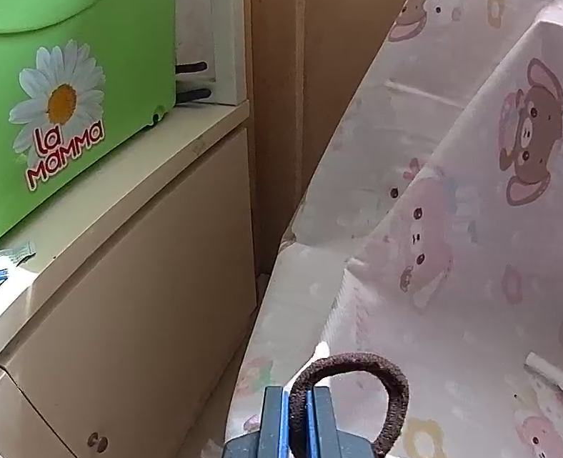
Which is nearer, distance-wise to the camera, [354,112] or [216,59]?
[354,112]

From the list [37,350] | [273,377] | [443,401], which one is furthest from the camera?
[37,350]

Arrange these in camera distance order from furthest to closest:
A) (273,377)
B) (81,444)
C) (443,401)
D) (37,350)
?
(81,444)
(37,350)
(273,377)
(443,401)

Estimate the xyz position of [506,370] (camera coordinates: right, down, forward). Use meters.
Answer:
(0.144, 0.086, 0.242)

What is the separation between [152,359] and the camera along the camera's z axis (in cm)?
47.2

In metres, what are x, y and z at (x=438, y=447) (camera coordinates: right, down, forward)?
(0.085, 0.116, 0.205)

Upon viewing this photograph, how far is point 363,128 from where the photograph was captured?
1.076 feet

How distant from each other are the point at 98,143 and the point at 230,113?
17.9cm

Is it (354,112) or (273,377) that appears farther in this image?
(354,112)

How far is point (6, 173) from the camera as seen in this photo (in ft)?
0.978

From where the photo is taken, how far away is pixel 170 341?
0.506 meters

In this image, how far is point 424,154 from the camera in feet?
1.041

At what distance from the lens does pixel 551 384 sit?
232 millimetres

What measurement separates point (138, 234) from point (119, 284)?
0.051m

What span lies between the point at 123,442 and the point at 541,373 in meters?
0.434

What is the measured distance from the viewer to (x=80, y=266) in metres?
0.343

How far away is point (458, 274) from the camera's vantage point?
270mm

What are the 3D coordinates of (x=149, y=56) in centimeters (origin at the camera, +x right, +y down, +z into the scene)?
(-14.1, -18.9, 43.5)

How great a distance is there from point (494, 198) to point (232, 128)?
357 millimetres

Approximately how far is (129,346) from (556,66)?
0.454m

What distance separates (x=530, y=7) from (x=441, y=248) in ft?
0.907

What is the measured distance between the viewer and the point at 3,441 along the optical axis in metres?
0.264

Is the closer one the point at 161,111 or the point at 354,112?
the point at 354,112
